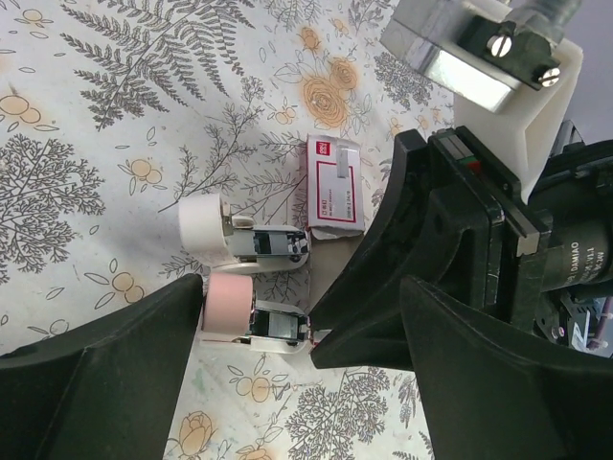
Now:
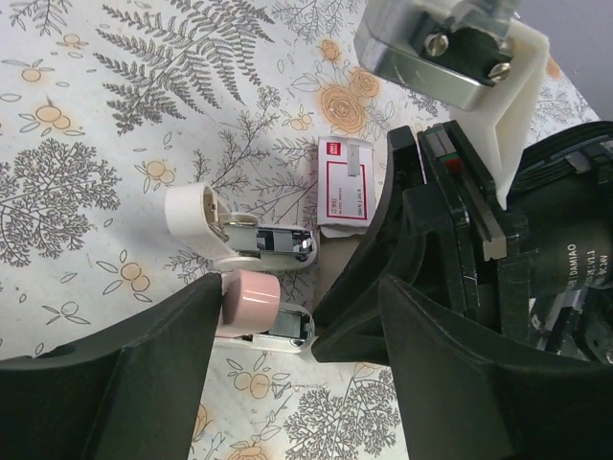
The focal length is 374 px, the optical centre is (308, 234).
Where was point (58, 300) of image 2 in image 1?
[46, 319]
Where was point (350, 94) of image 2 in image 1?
[330, 86]
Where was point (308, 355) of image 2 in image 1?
[305, 355]
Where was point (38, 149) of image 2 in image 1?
[6, 148]
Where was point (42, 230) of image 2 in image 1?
[20, 241]
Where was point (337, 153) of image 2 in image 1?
[327, 153]
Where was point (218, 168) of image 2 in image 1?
[207, 166]
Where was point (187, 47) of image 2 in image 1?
[164, 30]
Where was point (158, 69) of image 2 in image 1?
[135, 55]
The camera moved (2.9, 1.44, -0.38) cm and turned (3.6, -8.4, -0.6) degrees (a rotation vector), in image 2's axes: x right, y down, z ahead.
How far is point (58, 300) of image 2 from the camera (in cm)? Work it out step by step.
In image 1: (46, 319)
Lens distortion: small
Without the rotation = (46, 319) rotated by (-3.6, 8.4, 0.6) degrees = (117, 333)
Disparity in x = 117 − 58 = 59 px
Pixels from centre = 117 − 308 = -191 px
Depth = (focal length × move right − pixels from centre × move ahead) ÷ disparity = (374 × 2.9 − (-191) × (-0.38)) ÷ 59 = (1084.6 − 72.58) ÷ 59 = 1012.02 ÷ 59 = 17.2 cm
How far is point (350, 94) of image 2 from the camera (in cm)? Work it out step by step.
In image 1: (330, 86)
Lens distortion: small
Without the rotation = (330, 86) rotated by (-3.6, 8.4, 0.6) degrees = (386, 111)
Disparity in x = 386 − 350 = 36 px
Pixels from centre = 386 − 308 = 78 px
Depth = (focal length × move right − pixels from centre × move ahead) ÷ disparity = (374 × 2.9 − 78 × (-0.38)) ÷ 36 = (1084.6 − (-29.64)) ÷ 36 = 1114.24 ÷ 36 = 31.0 cm
